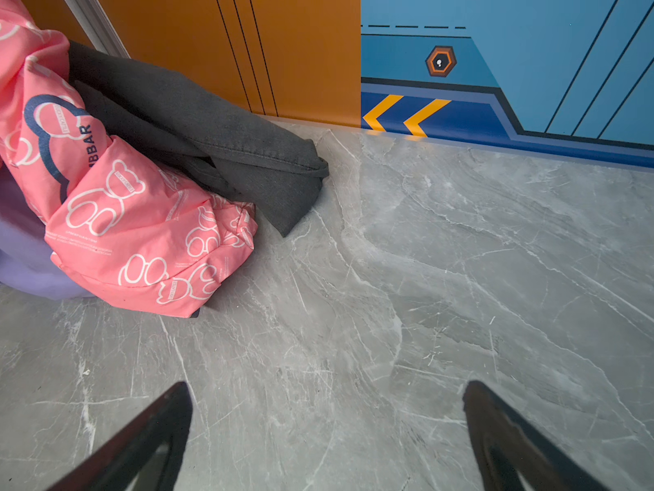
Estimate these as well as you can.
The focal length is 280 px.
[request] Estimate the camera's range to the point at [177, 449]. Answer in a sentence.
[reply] The camera is separated from the point at [177, 449] by 3.5 inches.
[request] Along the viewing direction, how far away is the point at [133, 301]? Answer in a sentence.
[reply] From the viewpoint of this photo, the point at [133, 301] is 11.3 inches away.
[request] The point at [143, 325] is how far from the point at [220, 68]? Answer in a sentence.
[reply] In the real scene, the point at [220, 68] and the point at [143, 325] are separated by 20.6 inches, point to point.
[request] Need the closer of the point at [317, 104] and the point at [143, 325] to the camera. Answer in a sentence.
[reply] Comparing how far the point at [317, 104] and the point at [143, 325] are from the camera, the nearer is the point at [143, 325].
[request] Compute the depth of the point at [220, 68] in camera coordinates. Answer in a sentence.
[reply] The point at [220, 68] is at a depth of 23.6 inches.
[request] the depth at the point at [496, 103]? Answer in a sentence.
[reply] The point at [496, 103] sits 17.8 inches from the camera.
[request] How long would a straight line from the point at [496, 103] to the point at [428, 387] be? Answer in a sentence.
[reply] Measured in 3D, the distance from the point at [496, 103] to the point at [428, 387] is 17.1 inches.
